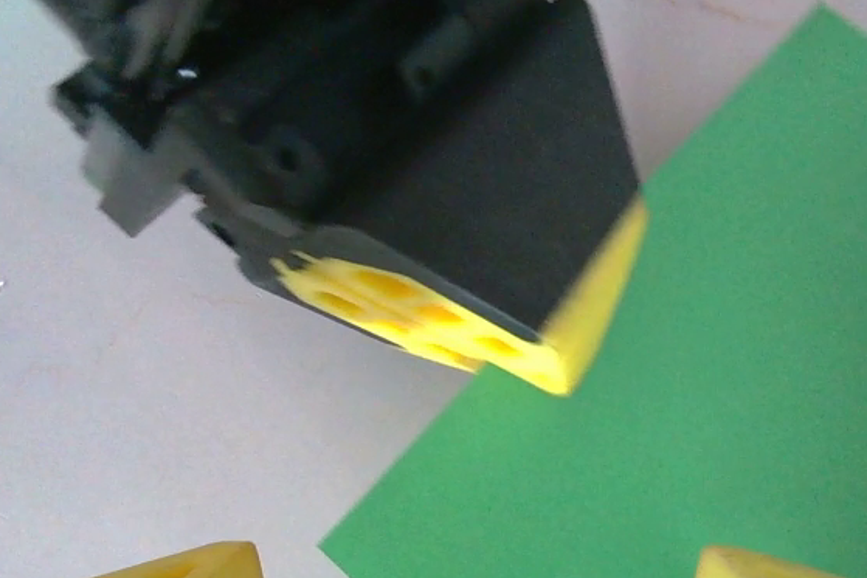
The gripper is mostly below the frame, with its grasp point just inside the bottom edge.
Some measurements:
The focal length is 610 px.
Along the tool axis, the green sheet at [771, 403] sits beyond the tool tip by 2.5 inches.
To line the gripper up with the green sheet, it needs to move 2.9 inches right.
